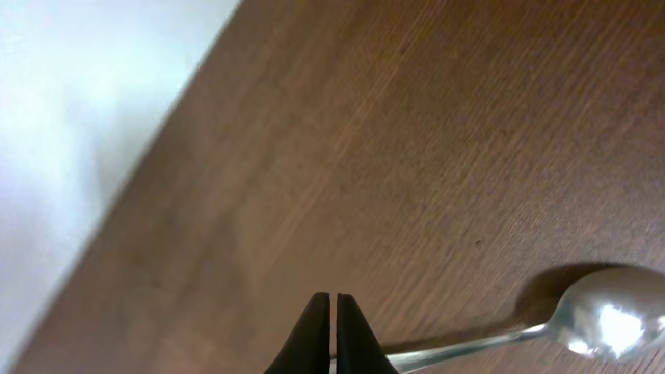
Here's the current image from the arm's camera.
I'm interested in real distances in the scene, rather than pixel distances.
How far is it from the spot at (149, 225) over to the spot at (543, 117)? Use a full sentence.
The 3D distance between the spot at (149, 225) and the spot at (543, 117) comes to 11 in.
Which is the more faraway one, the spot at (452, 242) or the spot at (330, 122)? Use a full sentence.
Ranking the spot at (452, 242) and the spot at (330, 122) by depth, the farther comes out as the spot at (330, 122).
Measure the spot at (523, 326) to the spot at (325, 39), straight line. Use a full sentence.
The distance of the spot at (523, 326) from the spot at (325, 39) is about 9 in.
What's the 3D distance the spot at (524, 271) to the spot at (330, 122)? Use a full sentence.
As the crow flies, the spot at (524, 271) to the spot at (330, 122) is 6 in.
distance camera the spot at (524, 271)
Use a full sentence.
The estimated depth of the spot at (524, 271) from the camera is 7 in.
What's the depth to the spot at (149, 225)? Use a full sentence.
The distance from the camera to the spot at (149, 225) is 10 in.
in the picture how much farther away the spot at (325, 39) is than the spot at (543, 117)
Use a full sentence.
Relative to the spot at (543, 117), the spot at (325, 39) is further back by 2 in.
